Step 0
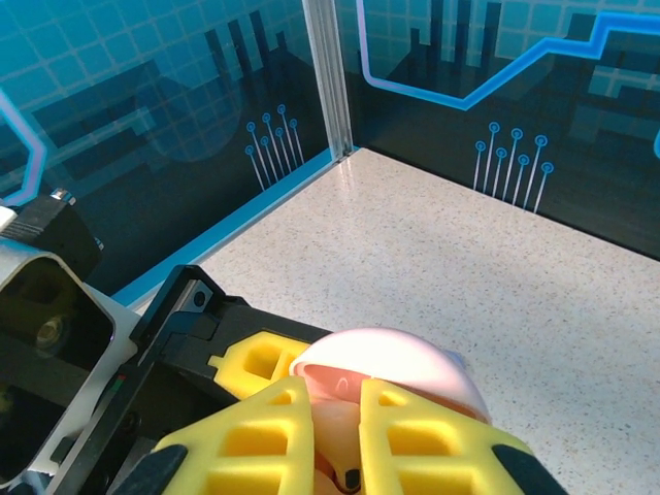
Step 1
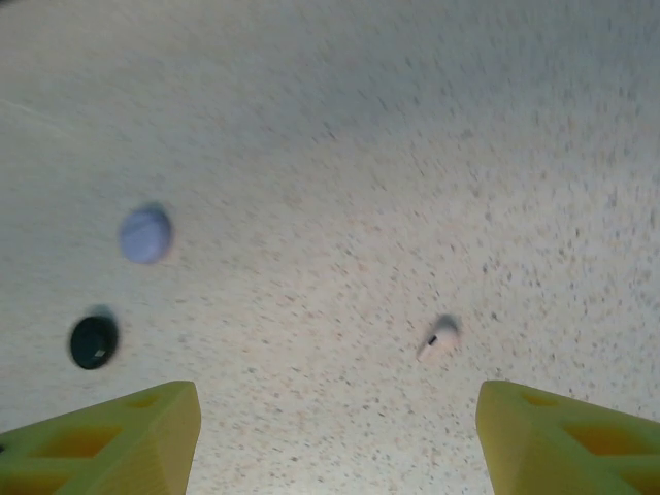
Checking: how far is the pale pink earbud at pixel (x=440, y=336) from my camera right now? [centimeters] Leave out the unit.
26.8
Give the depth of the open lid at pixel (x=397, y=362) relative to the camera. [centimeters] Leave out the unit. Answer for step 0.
9.2
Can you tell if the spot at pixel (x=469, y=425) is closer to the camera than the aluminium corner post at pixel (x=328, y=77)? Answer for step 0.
Yes.
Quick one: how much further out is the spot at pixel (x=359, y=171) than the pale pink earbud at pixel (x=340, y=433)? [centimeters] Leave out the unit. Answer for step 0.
72.0
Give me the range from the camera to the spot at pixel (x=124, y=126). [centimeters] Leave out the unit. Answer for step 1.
40.5
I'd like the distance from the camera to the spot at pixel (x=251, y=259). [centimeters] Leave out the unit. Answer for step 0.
68.0
